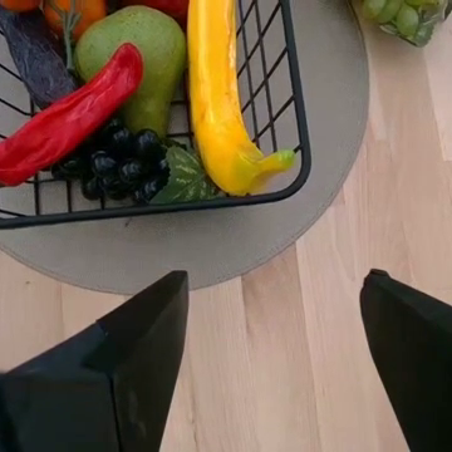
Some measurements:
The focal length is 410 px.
Prompt: If the wrist camera were remounted upside down, on which side of the gripper would the pear show up in its photos, left or right?
Response: Right

Prompt: From the camera's perspective, is 'to the right of the banana' a wrong description of where the pear is?
Response: Yes

Prompt: With x counting up from the image's left edge, would assigning the banana's x to the red pepper at pixel column 62, row 119 by mistake give an x that is too small or too large?
Response: Too large

Prompt: Is the red pepper at pixel column 62, row 119 in the direction the gripper goes when it moves left in the camera image?
Response: Yes

